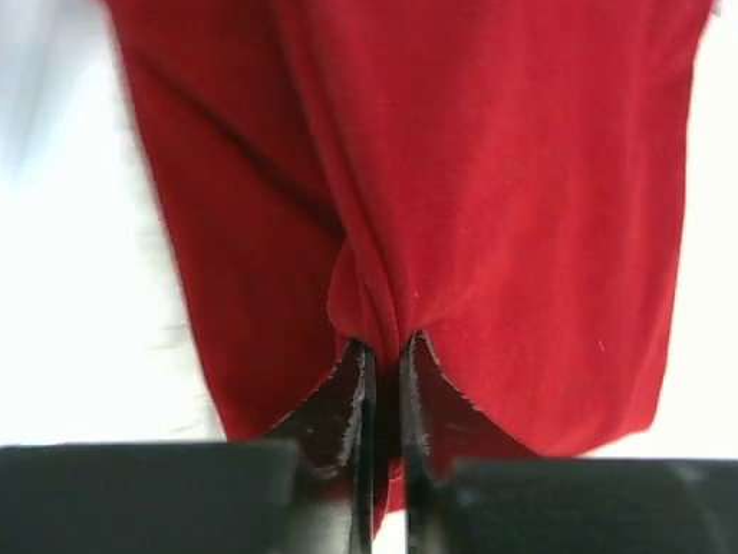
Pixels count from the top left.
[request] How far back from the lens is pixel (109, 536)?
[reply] Somewhere near 32 mm.
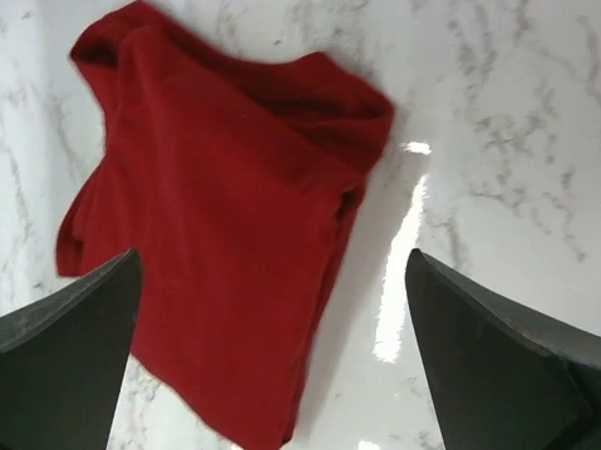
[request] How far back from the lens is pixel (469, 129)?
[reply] Somewhere near 221 mm.
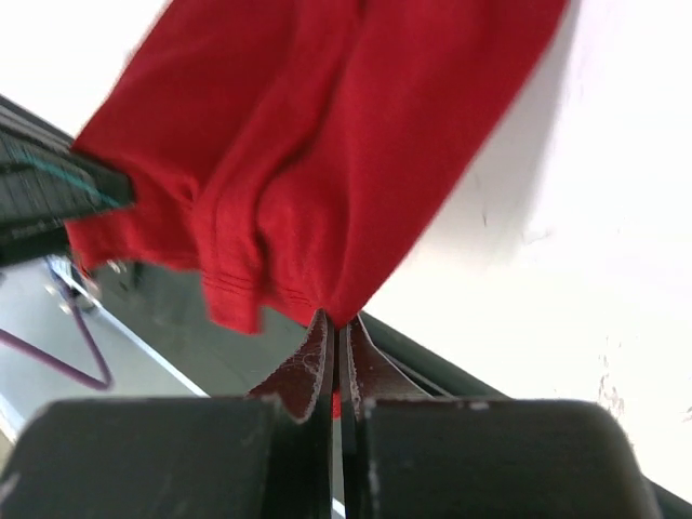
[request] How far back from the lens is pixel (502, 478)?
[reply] Somewhere near 30 mm.
